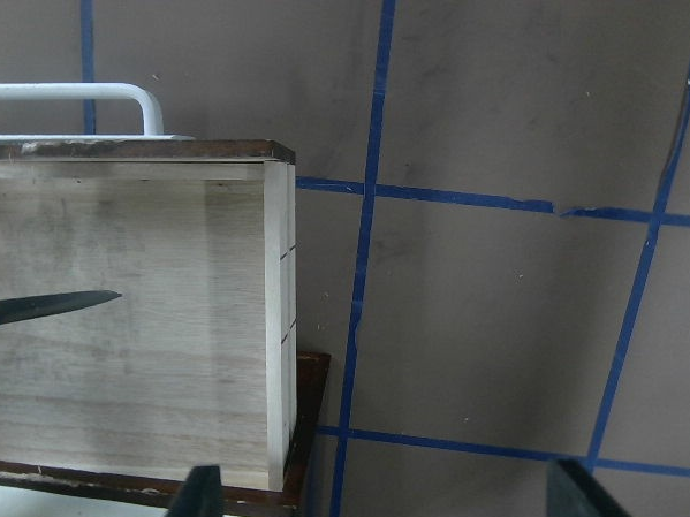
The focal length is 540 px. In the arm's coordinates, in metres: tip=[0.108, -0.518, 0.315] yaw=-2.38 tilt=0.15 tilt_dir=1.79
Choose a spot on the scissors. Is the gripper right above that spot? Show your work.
Scissors: pixel (1, 311)
Where the gripper would land: (385, 259)
Offset right in the image ≈ -0.203 m
Offset up in the image ≈ 0.014 m (measured in the arm's xy plane; from this camera angle, the point appears below the landing spot)
Image right, in the arm's axes = (cos(yaw), sin(yaw)) = (cos(-2.38), sin(-2.38)) = (-0.724, -0.690)
Image up, in the arm's axes = (-sin(yaw), cos(yaw)) = (0.690, -0.724)
Move = offset right × image right + offset up × image up = -0.203 × (-0.724, -0.690) + 0.014 × (0.690, -0.724) = (0.157, 0.130) m
Target = tip + move = (0.108, -0.518) + (0.157, 0.130) = (0.265, -0.388) m
Length of the move = √(0.157² + 0.130²) = 0.204 m
Lined up (within 0.02 m)? 0.204 ≥ 0.02, so no
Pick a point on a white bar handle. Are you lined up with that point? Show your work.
White bar handle: pixel (30, 91)
Where the gripper would land: (385, 259)
Offset right in the image ≈ -0.208 m
Offset up in the image ≈ 0.132 m
Image right, in the arm's axes = (cos(yaw), sin(yaw)) = (cos(-2.38), sin(-2.38)) = (-0.724, -0.690)
Image up, in the arm's axes = (-sin(yaw), cos(yaw)) = (0.690, -0.724)
Move = offset right × image right + offset up × image up = -0.208 × (-0.724, -0.690) + 0.132 × (0.690, -0.724) = (0.242, 0.048) m
Target = tip + move = (0.108, -0.518) + (0.242, 0.048) = (0.350, -0.470) m
Length of the move = √(0.242² + 0.048²) = 0.247 m
Lined up (within 0.02 m)? 0.247 ≥ 0.02, so no
